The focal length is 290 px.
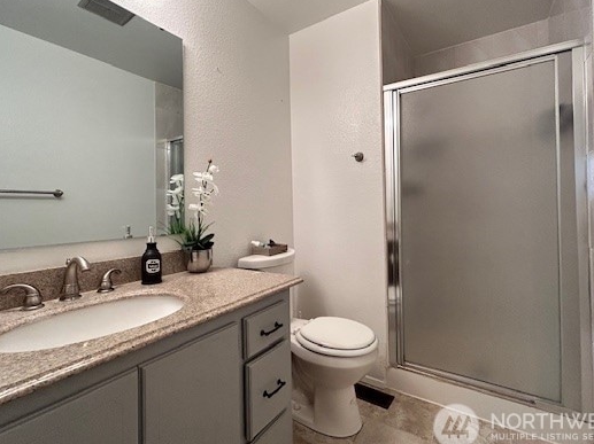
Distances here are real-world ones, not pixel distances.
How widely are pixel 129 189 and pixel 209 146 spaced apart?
47cm

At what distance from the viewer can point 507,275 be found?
1522 millimetres

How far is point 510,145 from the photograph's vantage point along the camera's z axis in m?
1.48

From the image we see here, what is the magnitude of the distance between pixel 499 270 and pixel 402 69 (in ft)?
5.36

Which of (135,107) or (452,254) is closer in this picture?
(135,107)

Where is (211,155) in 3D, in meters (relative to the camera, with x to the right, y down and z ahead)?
(-0.45, -0.36, 1.49)

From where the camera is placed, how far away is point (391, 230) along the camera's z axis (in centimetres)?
180

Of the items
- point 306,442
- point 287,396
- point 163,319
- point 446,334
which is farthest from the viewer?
point 446,334

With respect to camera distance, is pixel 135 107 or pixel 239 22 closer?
pixel 135 107

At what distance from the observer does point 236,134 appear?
1.62 metres

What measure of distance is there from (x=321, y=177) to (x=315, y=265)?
0.63m

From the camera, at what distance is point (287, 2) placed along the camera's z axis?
1.74 metres

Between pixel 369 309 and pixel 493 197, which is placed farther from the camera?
pixel 369 309

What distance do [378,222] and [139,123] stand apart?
4.58 ft

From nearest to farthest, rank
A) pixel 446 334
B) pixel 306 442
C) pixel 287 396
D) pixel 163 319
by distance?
pixel 163 319 < pixel 287 396 < pixel 306 442 < pixel 446 334

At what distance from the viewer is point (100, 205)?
1.06m

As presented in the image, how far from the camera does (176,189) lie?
130 cm

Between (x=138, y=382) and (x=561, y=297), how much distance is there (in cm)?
176

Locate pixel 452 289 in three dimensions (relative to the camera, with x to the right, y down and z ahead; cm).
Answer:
(88, 38, 167)

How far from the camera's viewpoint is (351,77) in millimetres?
1839

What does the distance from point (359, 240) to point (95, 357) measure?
154cm

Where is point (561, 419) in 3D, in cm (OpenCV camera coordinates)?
(123, 91, 142)

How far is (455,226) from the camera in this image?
165 centimetres
